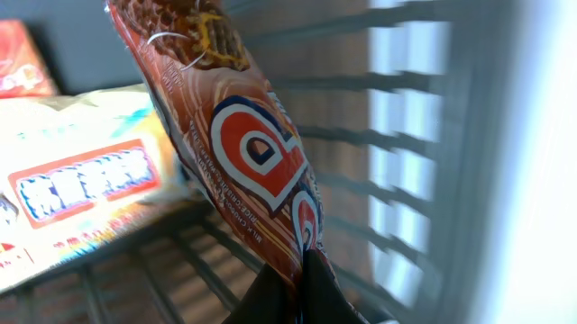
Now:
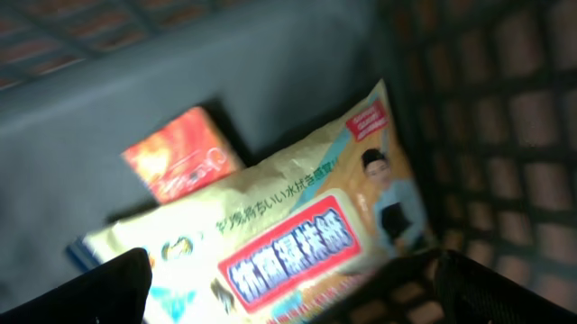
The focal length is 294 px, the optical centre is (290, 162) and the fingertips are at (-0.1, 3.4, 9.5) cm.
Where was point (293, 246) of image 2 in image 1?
[97, 172]
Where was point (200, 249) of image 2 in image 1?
out of view
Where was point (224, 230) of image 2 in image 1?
[25, 140]
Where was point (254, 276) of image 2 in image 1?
[50, 193]
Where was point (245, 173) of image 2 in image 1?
[60, 98]
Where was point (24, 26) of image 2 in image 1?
out of view
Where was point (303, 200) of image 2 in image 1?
[114, 135]
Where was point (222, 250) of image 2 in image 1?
[19, 161]
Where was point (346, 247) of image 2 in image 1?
[147, 180]
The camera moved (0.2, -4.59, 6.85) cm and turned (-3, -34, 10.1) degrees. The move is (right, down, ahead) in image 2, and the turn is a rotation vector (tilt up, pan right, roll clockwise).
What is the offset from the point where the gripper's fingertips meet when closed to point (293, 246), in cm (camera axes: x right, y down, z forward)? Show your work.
Match in image 1: (97, 172)
Lens distortion: small
With the camera's turn undone = (97, 172) rotated by (3, 34, -10.1) degrees = (296, 170)
Parallax in y = 170 − 246 = -76 px
Pixels from centre = 170 − 162 = 8 px
Depth = (focal length × move down − pixels from centre × move ahead) ÷ parallax = (294 × (-4.59) − 8 × 6.85) ÷ (-76) = (-1349.46 − 54.8) ÷ (-76) = -1404.26 ÷ (-76) = 18.5 cm
Right of the camera = (x − centre x) × depth ÷ focal length = (293 − 290) × 18.5 ÷ 294 = 0.2 cm
Down from the camera = (y − centre y) × depth ÷ focal length = (246 − 162) × 18.5 ÷ 294 = 5.3 cm
Offset = (right, down, depth) − fingertips = (0.2, 5.3, 18.5) − (-0.1, 3.4, 9.5) = (0.3, 1.9, 9.0) cm
Would the fingertips close on that exact spot? no
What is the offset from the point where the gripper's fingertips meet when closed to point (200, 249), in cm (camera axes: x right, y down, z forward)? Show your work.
Match in image 1: out of view, so can't triangulate
Depth ≈ 17.4 cm
Right of the camera = (x − centre x) × depth ÷ focal length = (200 − 290) × 17.4 ÷ 294 = -5.3 cm
Down from the camera = (y − centre y) × depth ÷ focal length = (249 − 162) × 17.4 ÷ 294 = 5.1 cm
Offset = (right, down, depth) − fingertips = (-5.3, 5.1, 17.4) − (-0.1, 3.4, 9.5) = (-5.2, 1.7, 7.9) cm
Would the fingertips close on that exact spot? no
